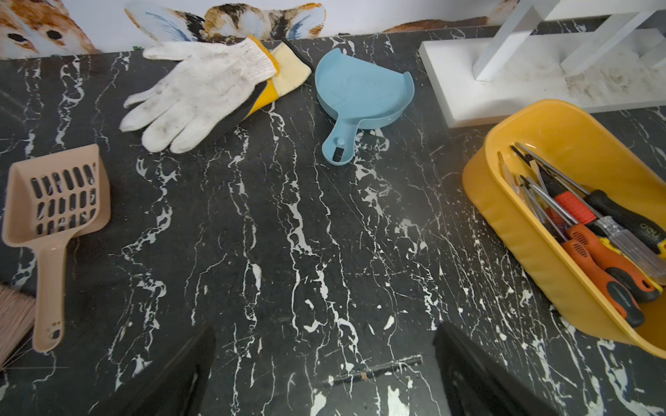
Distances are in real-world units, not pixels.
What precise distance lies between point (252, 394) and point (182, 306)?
4.16 inches

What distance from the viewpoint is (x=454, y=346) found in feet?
0.280

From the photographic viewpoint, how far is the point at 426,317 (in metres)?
0.247

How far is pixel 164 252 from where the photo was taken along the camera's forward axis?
25.4 centimetres

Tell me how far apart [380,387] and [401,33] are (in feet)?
1.578

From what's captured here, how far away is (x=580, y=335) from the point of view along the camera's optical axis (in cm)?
25.0

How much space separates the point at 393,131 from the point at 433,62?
13.4 cm

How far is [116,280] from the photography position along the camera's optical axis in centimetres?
24.2

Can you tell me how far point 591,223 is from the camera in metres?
0.270

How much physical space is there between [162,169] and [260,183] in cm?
12.2

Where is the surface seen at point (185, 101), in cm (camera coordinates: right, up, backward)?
(-17.6, 11.9, -28.9)

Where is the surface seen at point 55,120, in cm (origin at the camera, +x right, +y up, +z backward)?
(-35.7, 10.2, -30.4)

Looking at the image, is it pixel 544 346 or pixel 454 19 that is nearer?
pixel 544 346

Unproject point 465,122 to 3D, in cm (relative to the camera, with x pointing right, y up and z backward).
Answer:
(19.7, 10.8, -33.1)

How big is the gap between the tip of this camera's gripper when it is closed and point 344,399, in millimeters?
175

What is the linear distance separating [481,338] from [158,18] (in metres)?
0.581

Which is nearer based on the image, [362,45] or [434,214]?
[434,214]

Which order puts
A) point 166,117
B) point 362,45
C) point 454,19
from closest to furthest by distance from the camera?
point 166,117 < point 362,45 < point 454,19

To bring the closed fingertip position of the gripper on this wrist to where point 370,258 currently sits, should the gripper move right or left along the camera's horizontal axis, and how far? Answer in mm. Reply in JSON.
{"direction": "right", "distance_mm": 48}

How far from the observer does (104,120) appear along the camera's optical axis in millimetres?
308

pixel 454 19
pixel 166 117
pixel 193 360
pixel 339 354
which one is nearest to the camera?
pixel 193 360

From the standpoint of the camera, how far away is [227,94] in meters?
0.307

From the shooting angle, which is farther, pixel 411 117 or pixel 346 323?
pixel 411 117

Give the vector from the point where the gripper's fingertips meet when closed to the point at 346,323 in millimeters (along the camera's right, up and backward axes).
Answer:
(19, -66, -145)

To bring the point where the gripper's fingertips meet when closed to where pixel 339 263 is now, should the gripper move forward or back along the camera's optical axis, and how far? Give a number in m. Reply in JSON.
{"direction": "forward", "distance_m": 0.166}

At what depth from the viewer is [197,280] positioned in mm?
246
